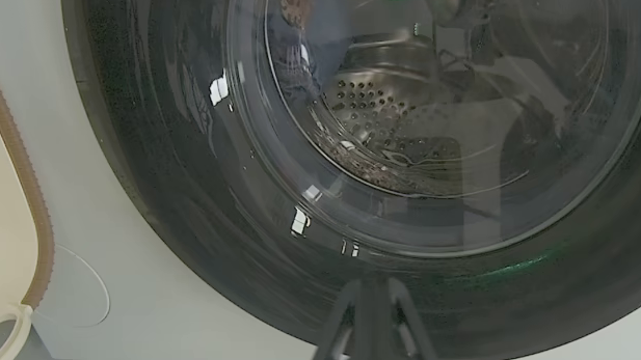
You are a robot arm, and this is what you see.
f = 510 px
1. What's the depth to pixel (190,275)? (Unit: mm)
Looks like 474 mm.
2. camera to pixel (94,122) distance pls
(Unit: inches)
That's 14.6 in.
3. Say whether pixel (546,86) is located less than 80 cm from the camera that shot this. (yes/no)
Yes.
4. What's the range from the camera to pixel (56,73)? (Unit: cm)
40.5 cm or so.
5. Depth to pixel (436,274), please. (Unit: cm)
Its depth is about 38.8 cm.
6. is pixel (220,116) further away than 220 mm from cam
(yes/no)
Yes.
